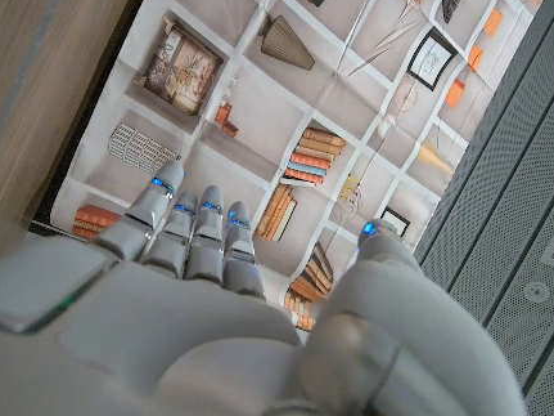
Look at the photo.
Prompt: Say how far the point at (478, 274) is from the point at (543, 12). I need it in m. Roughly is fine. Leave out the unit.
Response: 1.35

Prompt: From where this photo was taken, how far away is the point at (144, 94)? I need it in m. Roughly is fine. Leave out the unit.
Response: 0.55

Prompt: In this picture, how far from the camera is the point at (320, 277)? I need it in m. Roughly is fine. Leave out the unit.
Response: 0.74

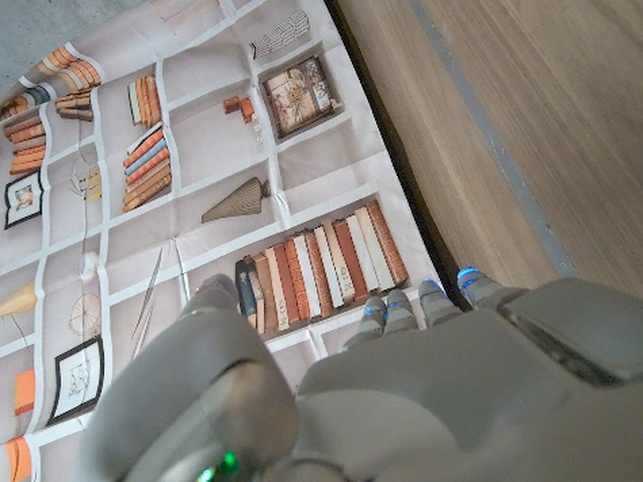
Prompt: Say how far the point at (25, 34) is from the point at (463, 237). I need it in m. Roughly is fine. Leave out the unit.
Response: 1.14

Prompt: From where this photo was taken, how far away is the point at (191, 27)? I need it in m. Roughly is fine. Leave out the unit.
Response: 0.72

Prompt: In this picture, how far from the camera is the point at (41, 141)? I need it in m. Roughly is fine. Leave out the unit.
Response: 0.69

